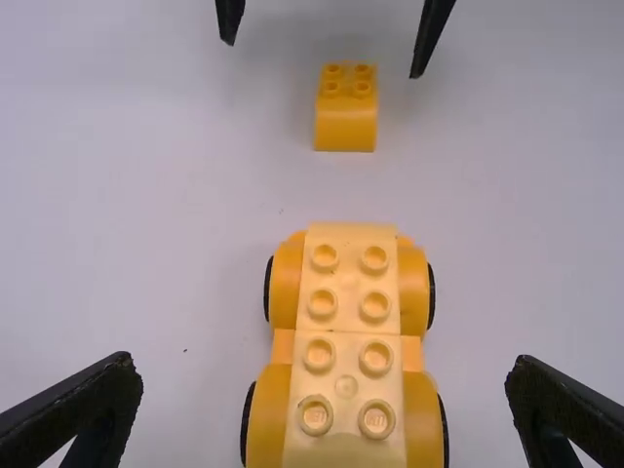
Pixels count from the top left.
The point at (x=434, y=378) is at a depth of 5.6 in.
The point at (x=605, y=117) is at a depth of 8.5 in.
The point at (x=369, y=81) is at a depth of 7.9 in.
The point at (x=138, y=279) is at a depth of 6.6 in.
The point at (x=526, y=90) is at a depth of 9.1 in.
